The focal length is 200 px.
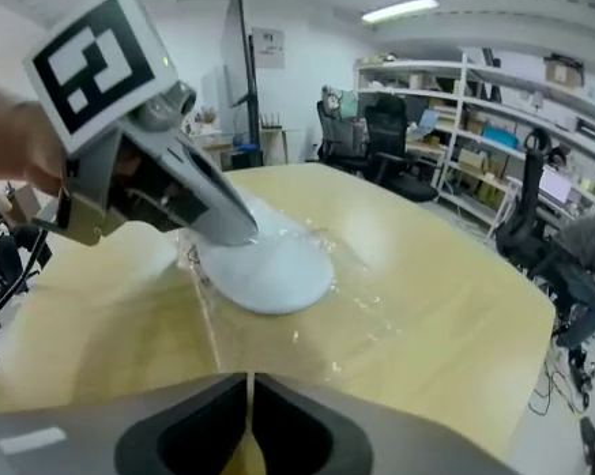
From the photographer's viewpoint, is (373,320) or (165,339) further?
(373,320)

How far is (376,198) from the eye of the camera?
0.388 meters

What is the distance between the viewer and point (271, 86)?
2701mm

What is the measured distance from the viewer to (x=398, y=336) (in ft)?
0.462

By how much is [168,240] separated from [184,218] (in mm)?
128

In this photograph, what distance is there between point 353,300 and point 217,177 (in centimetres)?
15.5

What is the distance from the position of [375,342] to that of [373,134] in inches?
75.14

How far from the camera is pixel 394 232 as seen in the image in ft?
0.929

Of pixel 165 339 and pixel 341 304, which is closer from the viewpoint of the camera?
pixel 165 339

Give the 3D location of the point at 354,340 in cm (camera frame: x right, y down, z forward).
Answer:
(4.3, 7.1, 13.5)

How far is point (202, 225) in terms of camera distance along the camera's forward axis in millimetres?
135

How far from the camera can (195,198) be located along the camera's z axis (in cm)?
12.0

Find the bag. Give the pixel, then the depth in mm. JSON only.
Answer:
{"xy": [364, 301], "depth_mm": 169}

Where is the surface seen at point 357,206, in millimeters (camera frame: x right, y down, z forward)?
(99, -52, 347)

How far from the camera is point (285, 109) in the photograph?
2976 mm

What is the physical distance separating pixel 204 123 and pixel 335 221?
7.207ft

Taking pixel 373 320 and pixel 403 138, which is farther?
pixel 403 138

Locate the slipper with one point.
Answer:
[275, 272]

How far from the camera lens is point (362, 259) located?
22.2cm
